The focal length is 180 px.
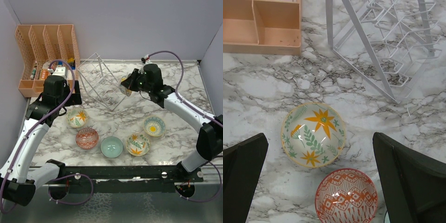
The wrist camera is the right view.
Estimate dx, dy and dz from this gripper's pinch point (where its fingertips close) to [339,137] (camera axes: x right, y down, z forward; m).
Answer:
(0.022, 0.031, 0.207)

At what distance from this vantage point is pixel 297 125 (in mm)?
374

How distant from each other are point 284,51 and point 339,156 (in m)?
0.256

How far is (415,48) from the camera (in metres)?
0.449

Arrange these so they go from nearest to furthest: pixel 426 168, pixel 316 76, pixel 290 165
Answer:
1. pixel 426 168
2. pixel 290 165
3. pixel 316 76

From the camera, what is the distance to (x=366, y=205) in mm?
361

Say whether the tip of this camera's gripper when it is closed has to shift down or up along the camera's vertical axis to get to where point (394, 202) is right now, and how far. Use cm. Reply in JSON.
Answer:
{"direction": "down", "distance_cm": 3.1}

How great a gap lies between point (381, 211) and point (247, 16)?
1.637ft

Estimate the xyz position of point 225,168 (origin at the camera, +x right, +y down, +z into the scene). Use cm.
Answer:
(-5.5, 2.9, 8.8)

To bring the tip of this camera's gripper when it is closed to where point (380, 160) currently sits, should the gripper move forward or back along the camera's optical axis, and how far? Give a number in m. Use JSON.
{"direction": "back", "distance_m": 0.019}

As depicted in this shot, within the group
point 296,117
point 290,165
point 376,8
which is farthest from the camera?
point 376,8

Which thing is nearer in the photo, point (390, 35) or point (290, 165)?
point (290, 165)

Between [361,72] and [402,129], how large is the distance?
0.163 meters

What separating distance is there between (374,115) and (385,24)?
0.222 m

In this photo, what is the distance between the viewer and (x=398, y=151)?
0.329 ft

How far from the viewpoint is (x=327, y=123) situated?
383 millimetres

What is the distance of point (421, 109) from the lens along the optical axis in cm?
43.5

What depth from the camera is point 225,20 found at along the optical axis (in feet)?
1.198

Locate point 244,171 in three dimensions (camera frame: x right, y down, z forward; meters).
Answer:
(-0.054, 0.036, 0.107)

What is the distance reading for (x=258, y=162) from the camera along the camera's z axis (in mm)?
129

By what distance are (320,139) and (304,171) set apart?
77mm

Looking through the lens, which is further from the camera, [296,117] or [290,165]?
[290,165]

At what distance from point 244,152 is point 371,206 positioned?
312mm

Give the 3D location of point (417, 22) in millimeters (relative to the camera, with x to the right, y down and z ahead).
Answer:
(206, -221, 457)

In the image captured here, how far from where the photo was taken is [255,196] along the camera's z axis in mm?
364

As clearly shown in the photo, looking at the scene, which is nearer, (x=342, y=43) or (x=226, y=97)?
(x=226, y=97)

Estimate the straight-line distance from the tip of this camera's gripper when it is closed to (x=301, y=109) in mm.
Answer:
209
